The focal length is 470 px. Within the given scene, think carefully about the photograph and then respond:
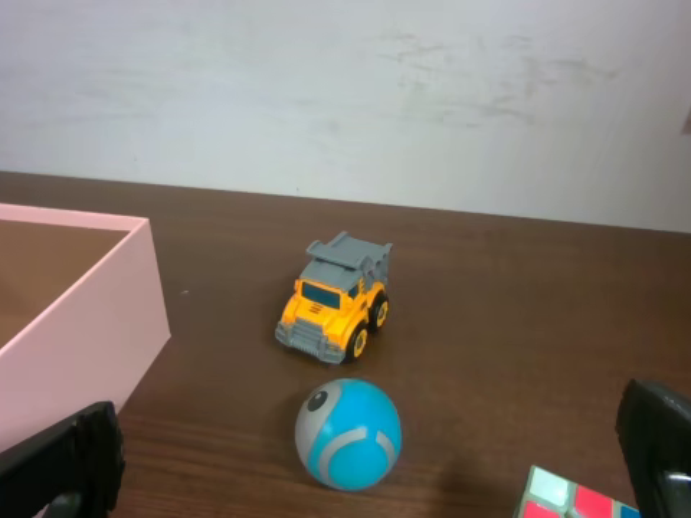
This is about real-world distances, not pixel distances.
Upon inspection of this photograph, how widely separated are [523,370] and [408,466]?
133 millimetres

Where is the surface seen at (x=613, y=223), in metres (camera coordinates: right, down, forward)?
(0.348, -0.046, 0.599)

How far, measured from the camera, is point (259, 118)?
586 millimetres

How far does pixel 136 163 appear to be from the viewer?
63.6cm

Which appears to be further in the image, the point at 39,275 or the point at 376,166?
the point at 376,166

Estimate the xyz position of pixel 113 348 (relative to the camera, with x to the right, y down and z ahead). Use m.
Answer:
(-0.144, 0.056, 0.289)

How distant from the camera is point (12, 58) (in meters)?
0.580

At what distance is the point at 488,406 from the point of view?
32.6cm

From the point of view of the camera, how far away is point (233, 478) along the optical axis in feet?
0.880

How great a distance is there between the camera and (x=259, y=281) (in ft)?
1.468

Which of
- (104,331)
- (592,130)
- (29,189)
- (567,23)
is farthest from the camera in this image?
(29,189)

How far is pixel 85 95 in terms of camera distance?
595 millimetres

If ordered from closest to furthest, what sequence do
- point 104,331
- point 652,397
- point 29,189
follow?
1. point 652,397
2. point 104,331
3. point 29,189

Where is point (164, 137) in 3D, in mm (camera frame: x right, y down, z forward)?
(-237, -160, 613)

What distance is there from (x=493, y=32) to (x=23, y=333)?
50.6 centimetres

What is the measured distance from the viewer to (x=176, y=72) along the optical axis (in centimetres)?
56.9

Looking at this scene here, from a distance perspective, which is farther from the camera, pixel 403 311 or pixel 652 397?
pixel 403 311

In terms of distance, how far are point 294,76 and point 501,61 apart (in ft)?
0.781

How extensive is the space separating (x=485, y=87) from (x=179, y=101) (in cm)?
37.5

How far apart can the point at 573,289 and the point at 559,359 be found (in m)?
0.119

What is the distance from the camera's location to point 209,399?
31.8cm

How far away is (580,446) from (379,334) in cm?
16.3

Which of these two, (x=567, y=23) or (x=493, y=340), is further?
(x=567, y=23)
